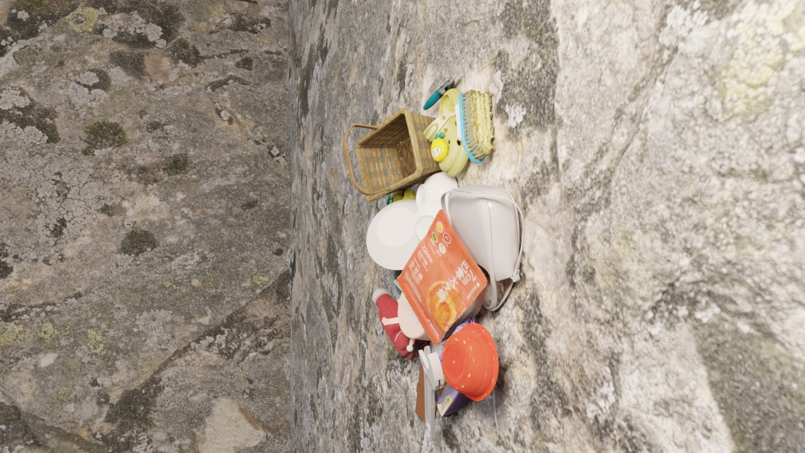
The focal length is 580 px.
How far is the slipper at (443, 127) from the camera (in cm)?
116.2
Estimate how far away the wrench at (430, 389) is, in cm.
110.0
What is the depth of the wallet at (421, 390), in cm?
127.9
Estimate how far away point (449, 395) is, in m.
1.046
